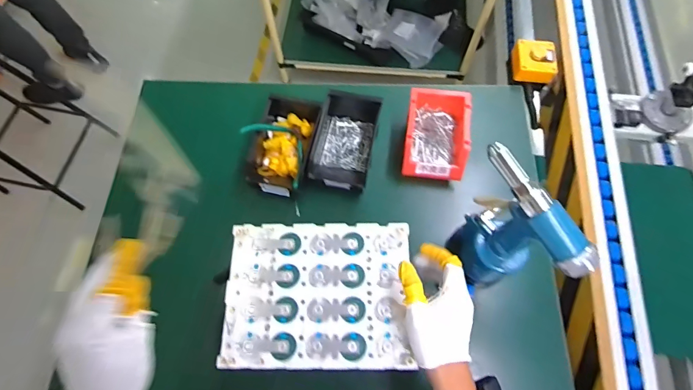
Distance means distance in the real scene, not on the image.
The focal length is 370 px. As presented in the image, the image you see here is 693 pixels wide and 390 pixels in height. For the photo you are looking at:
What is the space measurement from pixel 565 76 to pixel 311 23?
1.26 m

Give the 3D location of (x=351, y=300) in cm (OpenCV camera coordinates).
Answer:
(0.6, 13.5, 47.4)

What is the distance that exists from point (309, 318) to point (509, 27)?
1.40 meters

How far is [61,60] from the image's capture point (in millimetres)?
1875

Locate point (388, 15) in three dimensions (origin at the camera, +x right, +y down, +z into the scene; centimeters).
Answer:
(19.0, -81.8, 168.7)

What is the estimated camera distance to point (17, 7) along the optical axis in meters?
1.57

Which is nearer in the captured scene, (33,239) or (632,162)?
(632,162)

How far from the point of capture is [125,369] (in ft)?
1.15

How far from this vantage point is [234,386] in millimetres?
596

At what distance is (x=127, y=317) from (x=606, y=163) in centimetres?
80.8

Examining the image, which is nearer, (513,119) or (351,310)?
(351,310)

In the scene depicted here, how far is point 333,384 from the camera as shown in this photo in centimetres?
58.8

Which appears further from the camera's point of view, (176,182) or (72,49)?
(72,49)

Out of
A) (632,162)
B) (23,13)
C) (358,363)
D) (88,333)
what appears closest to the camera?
(88,333)

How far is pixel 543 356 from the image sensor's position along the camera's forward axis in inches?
24.97

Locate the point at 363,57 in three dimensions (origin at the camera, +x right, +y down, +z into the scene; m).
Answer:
(0.075, -0.621, 1.672)

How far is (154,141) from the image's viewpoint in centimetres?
80.1

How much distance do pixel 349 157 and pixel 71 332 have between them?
50.5 cm

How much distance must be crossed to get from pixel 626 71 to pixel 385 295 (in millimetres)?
1459

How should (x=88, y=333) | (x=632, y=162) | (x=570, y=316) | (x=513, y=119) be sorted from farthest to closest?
(x=632, y=162) → (x=513, y=119) → (x=570, y=316) → (x=88, y=333)

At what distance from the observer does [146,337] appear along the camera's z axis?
36.2cm

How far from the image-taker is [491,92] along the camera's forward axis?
0.81 metres

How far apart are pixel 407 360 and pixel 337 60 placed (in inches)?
59.46
